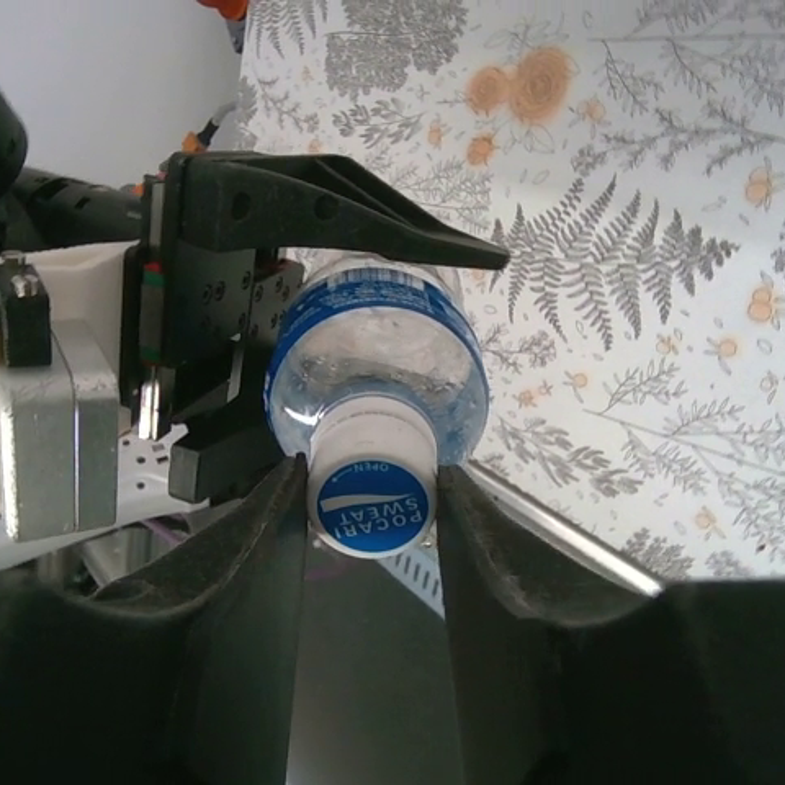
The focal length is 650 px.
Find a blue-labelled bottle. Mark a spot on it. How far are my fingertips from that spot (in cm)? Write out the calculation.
Where the fingertips would meet: pixel (373, 472), depth ≈ 14.9 cm
Blue-labelled bottle: pixel (375, 383), depth ≈ 16.8 cm
Forward = object depth - fingertip depth = 16.8 - 14.9 = 1.9 cm
Right of the fingertips ≈ 0.0 cm
Down from the fingertips ≈ -2.1 cm
Distance = √(forward² + right² + down²) = √(1.9² + 0.0² + (-2.1)²) = 2.8 cm
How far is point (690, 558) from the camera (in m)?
0.363
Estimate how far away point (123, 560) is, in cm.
100.7
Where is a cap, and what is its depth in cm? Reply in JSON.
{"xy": [372, 462], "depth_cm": 13.5}
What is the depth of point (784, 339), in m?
0.318
